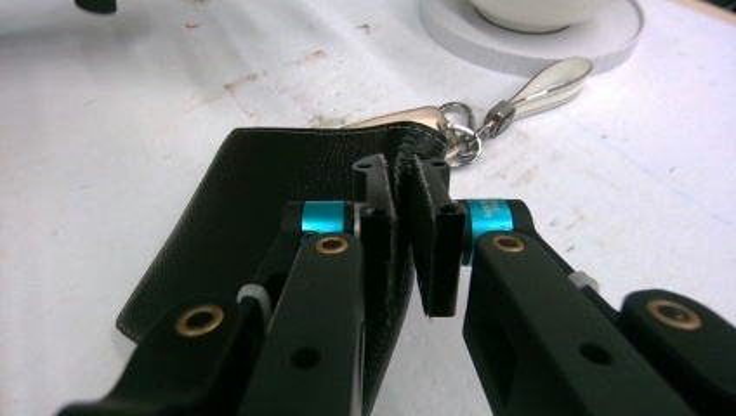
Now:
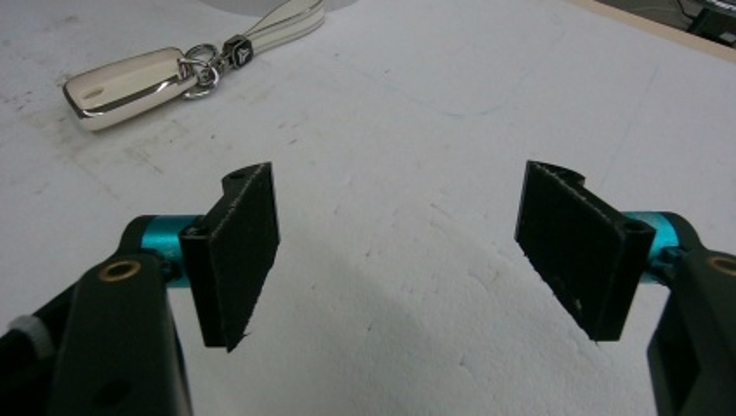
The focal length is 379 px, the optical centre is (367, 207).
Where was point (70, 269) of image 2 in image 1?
hidden
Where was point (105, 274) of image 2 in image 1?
on the gripper
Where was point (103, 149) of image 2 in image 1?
hidden
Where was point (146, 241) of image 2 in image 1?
on the gripper
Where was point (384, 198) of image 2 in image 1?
hidden
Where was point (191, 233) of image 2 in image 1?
on the gripper
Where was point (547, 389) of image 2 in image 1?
out of view
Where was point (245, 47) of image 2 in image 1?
[509, 117]
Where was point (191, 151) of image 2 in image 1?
hidden
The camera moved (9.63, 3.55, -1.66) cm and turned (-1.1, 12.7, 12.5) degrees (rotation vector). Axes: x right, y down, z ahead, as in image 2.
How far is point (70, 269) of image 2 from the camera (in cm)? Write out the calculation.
In image 1: hidden, so can't triangulate
Depth by eye ≈ 15.7 cm
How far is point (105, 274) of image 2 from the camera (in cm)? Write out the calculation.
In image 1: it moves with the camera, so can't triangulate
Depth by eye ≈ 6.8 cm
